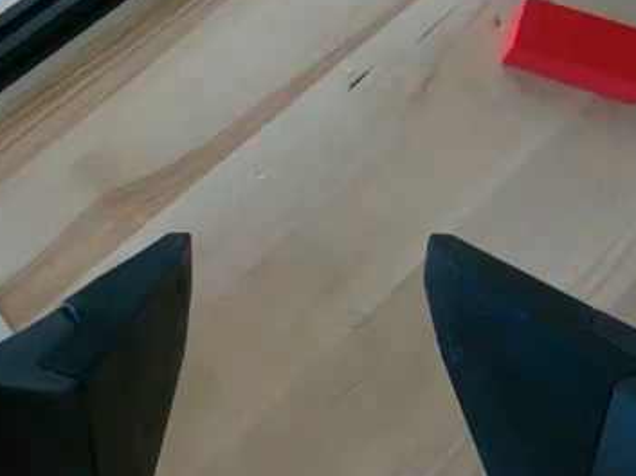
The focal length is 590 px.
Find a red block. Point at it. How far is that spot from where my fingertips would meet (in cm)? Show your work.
Where the fingertips would meet: pixel (319, 264), depth ≈ 11.0 cm
Red block: pixel (568, 45), depth ≈ 25.4 cm
Forward = object depth - fingertip depth = 25.4 - 11.0 = 14.4 cm
Right of the fingertips ≈ 12.3 cm
Down from the fingertips ≈ -7.0 cm
Total distance = √(forward² + right² + down²) = √(14.4² + 12.3² + (-7.0)²) = 20.2 cm
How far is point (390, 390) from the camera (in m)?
0.221
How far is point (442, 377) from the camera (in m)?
0.222
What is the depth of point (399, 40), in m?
0.273
